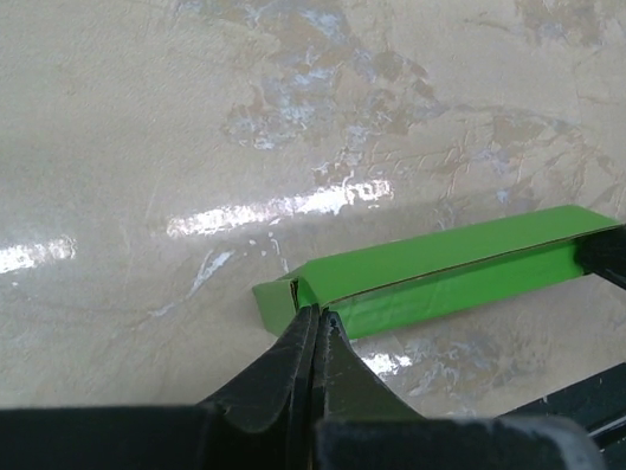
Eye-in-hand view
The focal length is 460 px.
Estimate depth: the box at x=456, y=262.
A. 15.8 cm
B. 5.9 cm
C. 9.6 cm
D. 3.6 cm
A. 15.8 cm
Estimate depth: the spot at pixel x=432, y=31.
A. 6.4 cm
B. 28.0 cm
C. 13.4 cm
B. 28.0 cm
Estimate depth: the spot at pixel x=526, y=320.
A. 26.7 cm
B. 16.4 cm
A. 26.7 cm
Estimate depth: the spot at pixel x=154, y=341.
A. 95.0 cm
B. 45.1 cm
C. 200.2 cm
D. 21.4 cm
D. 21.4 cm
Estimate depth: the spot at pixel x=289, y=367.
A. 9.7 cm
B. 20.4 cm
A. 9.7 cm
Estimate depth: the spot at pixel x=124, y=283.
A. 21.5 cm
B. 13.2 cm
A. 21.5 cm
